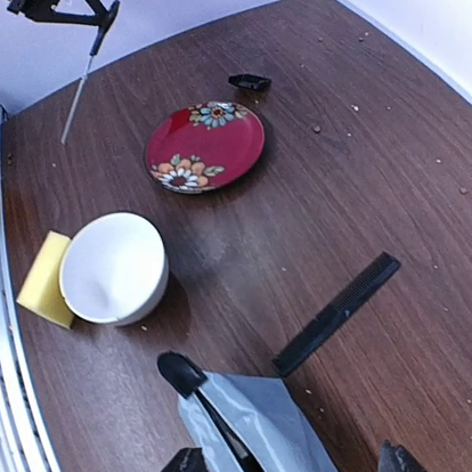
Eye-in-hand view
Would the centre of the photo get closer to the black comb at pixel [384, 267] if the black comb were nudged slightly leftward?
Yes.
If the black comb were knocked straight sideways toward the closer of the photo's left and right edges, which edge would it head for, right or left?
Right.
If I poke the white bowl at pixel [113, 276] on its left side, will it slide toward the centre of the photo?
Yes.
